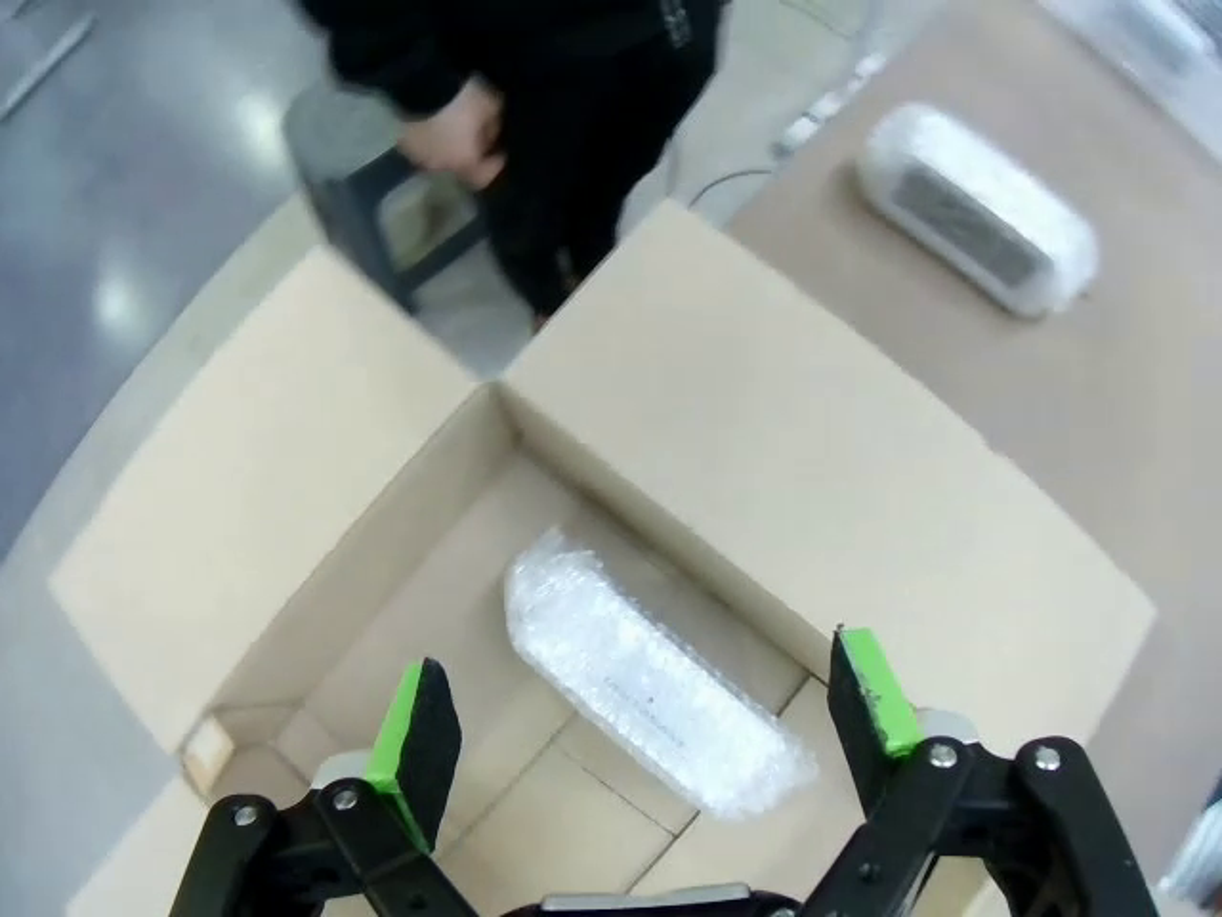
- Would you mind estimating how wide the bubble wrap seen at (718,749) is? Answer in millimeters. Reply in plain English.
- The span of the bubble wrap seen at (718,749) from edge to edge is 54 millimeters.
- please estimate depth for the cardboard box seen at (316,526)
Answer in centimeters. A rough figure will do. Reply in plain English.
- Measured from the camera, the cardboard box seen at (316,526) is 30 centimeters away.
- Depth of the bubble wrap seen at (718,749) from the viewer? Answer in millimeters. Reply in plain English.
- Looking through the camera, the bubble wrap seen at (718,749) is about 299 millimeters away.
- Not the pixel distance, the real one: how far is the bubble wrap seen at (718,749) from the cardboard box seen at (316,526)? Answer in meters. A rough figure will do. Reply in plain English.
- The cardboard box seen at (316,526) lies at a distance from the bubble wrap seen at (718,749) of about 0.21 meters.
